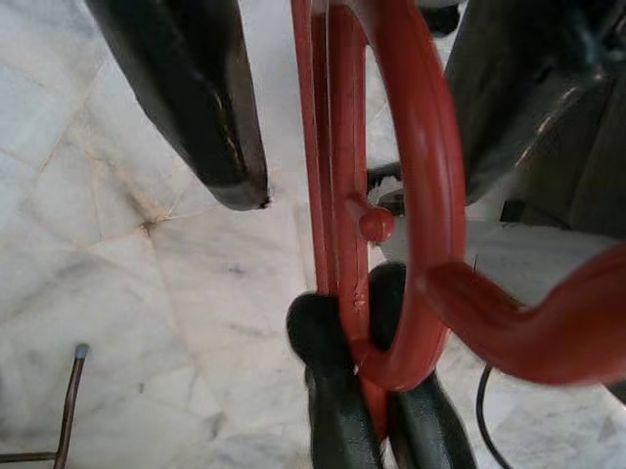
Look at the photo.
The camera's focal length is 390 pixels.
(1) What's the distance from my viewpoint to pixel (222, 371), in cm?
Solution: 100.3 centimeters
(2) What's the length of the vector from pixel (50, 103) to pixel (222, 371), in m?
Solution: 0.706 meters
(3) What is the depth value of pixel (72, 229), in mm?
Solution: 798 millimeters
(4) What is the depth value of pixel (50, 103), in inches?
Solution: 27.5 inches
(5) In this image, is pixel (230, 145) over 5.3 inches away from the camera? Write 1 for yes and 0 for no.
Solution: 0
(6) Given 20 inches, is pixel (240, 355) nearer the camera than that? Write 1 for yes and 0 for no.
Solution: 0
